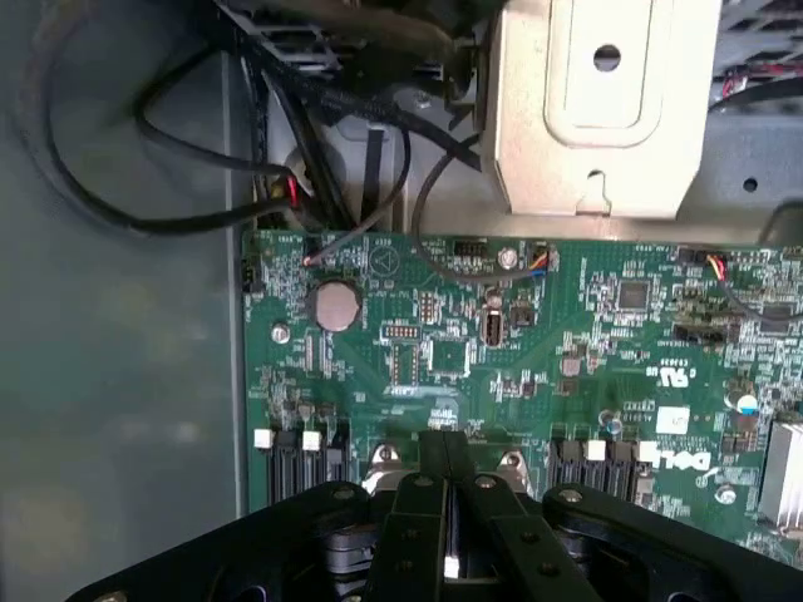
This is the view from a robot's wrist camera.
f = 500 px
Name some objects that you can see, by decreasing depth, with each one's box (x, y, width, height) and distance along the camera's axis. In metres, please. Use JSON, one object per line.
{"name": "black memory slot", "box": [267, 431, 34, 73], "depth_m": 0.220}
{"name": "black cable", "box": [304, 130, 108, 136], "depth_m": 0.212}
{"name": "black memory slot", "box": [360, 128, 24, 91], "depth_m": 0.212}
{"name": "black memory slot", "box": [582, 462, 24, 28], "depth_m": 0.211}
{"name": "black memory slot", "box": [547, 440, 14, 49], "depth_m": 0.210}
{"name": "black memory slot", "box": [605, 441, 30, 59], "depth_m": 0.208}
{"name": "black cable", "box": [271, 80, 84, 150], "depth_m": 0.206}
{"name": "green motherboard", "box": [243, 231, 560, 337], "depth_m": 0.205}
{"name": "black cable", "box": [241, 58, 46, 172], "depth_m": 0.203}
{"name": "black cable", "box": [410, 134, 123, 151], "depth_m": 0.200}
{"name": "black memory slot", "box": [325, 420, 25, 60], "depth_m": 0.199}
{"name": "black memory slot", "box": [561, 440, 22, 44], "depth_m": 0.192}
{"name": "black cable", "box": [718, 280, 85, 45], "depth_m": 0.182}
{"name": "black cable", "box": [709, 77, 94, 36], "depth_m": 0.164}
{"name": "black cable", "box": [246, 36, 235, 135], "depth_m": 0.151}
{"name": "silver metal bracket", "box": [483, 0, 238, 219], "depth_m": 0.112}
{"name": "black cable", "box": [18, 0, 272, 236], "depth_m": 0.089}

